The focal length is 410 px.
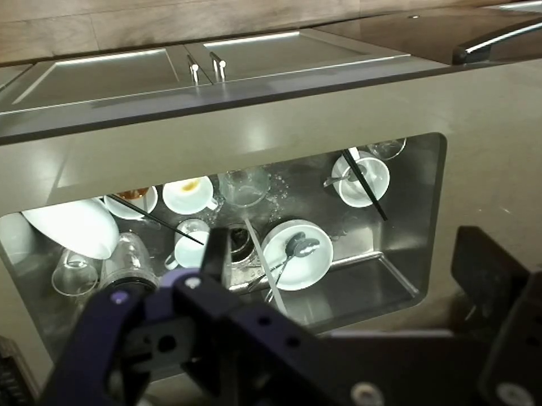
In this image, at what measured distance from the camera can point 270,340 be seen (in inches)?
3.39

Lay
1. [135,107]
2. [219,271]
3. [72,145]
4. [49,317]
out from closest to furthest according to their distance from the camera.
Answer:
[219,271] → [72,145] → [135,107] → [49,317]

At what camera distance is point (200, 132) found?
1.912 feet

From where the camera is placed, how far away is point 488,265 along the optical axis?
137 millimetres

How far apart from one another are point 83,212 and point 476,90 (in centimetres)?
67.1

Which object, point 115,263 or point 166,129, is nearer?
point 166,129

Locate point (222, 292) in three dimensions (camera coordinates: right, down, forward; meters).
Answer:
(-0.013, 0.024, 0.112)

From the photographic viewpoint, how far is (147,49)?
4.063ft

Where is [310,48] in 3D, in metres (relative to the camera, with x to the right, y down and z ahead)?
(0.095, -0.372, 0.995)

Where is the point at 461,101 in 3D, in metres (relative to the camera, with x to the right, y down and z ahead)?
(0.305, -0.163, 0.666)

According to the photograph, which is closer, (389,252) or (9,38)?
(389,252)

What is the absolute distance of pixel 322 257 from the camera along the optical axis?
37.48 inches

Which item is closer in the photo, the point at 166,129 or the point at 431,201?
the point at 166,129

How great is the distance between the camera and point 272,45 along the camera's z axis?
3.567ft

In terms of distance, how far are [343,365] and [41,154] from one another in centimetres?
56.9

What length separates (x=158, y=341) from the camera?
0.112 metres

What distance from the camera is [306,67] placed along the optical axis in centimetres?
79.2

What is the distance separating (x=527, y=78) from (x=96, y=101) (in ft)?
2.327

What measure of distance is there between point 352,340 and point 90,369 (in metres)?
0.056

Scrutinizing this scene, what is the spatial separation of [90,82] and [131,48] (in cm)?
53.0

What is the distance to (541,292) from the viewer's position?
11.1cm

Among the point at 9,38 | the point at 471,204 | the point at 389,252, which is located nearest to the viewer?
the point at 471,204
